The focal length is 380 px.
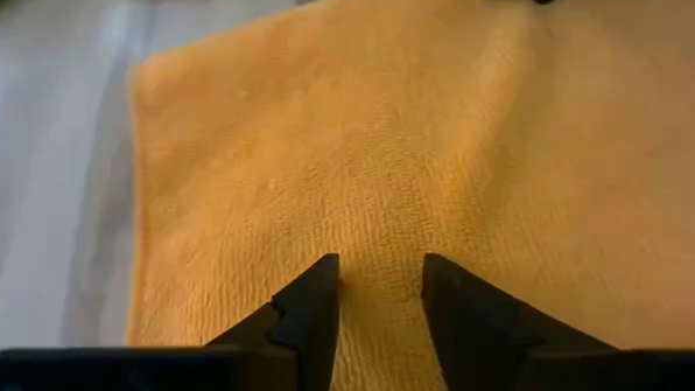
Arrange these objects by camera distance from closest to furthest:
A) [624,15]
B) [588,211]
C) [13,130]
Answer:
[588,211], [624,15], [13,130]

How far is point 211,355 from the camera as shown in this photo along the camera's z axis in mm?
35

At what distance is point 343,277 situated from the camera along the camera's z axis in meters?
0.106

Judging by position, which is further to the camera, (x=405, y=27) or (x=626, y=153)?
(x=405, y=27)

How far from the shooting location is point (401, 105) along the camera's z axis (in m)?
0.127

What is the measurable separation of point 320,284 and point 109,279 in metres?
0.077

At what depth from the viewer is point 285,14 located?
0.486 feet

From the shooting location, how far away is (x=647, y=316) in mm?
92

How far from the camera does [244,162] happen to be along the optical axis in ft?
0.416

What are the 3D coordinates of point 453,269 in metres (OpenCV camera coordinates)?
(0.026, 0.018, 0.093)

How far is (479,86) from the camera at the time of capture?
4.88 inches

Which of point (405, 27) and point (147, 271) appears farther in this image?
point (405, 27)

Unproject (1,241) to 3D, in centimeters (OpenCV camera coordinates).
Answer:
(-12.6, 1.7, 13.6)

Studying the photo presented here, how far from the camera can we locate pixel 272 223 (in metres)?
0.114

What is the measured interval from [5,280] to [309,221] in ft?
0.361

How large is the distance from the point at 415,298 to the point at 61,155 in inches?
5.71

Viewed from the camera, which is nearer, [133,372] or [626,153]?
[133,372]

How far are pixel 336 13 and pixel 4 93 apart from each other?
15.8 cm

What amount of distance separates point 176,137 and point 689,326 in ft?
0.523

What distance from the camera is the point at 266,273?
10.9 cm

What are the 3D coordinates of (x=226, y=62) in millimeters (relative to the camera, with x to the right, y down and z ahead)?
(-46, -51, 145)

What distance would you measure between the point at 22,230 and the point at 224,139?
82mm

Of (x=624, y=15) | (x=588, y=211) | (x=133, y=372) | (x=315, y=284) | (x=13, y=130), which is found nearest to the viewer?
(x=133, y=372)
